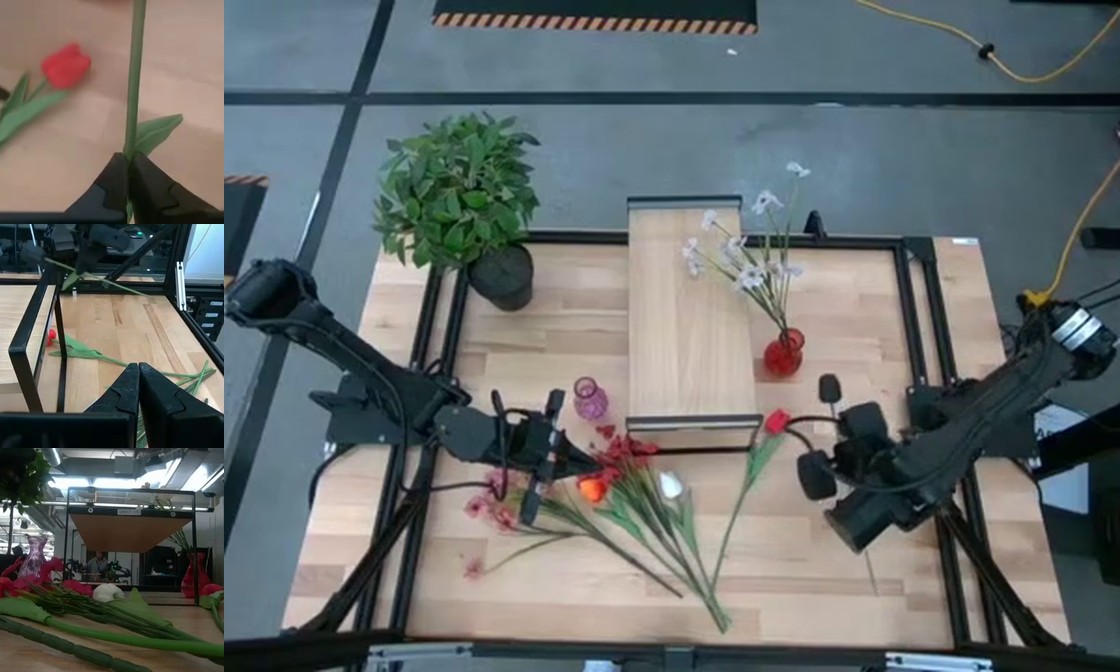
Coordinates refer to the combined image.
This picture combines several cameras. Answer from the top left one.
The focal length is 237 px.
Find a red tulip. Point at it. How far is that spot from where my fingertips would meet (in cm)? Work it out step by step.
Where the fingertips would meet: at (126, 166), depth ~ 10.9 cm
Red tulip: at (66, 64), depth ~ 21.7 cm
Ahead = object depth - fingertip depth = 21.7 - 10.9 = 10.8 cm
Right of the fingertips ~ -4.5 cm
Down from the fingertips ~ -7.5 cm
Total distance = sqrt(ahead**2 + right**2 + down**2) = sqrt(10.8**2 + (-4.5)**2 + (-7.5)**2) = 13.9 cm
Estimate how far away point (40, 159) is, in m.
0.235
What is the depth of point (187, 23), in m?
0.246
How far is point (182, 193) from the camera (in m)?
0.068
